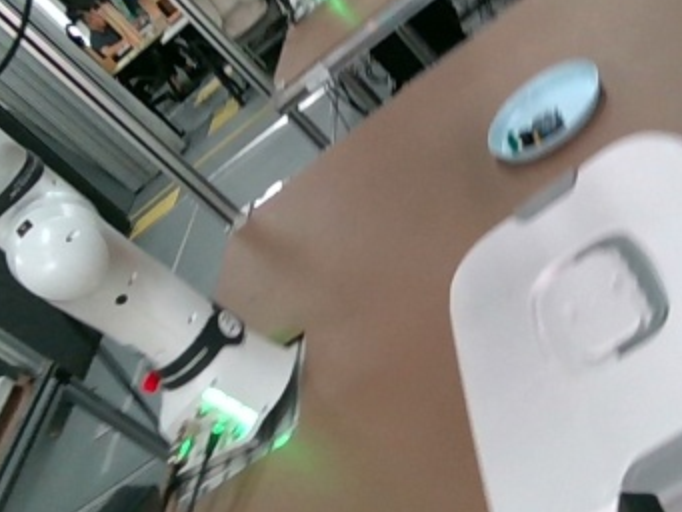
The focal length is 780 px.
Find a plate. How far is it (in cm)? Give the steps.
Pixel: (551, 109)
Edges: (491, 153), (599, 74)
Apparent size = sqrt((599 - 491)^2 + (153 - 74)^2) = 134 px
True size: about 18.7 cm
Distance from the camera = focal length * true size / apparent size = 780 * 18.7 / 134 = 108.9 cm
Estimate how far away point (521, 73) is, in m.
1.28
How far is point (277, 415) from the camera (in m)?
1.02
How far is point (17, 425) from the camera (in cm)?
166.9
